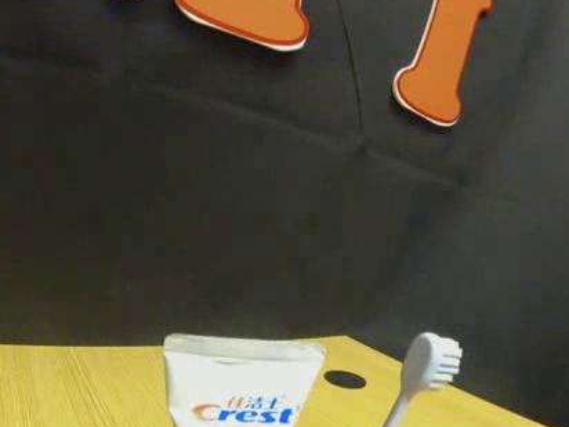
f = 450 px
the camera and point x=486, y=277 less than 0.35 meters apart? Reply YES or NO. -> NO
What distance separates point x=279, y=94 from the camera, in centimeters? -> 47 centimeters
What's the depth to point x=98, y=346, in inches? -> 18 inches
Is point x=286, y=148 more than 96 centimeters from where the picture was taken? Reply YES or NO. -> NO
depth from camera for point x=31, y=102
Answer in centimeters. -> 32 centimeters
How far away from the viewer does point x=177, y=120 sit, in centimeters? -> 41 centimeters
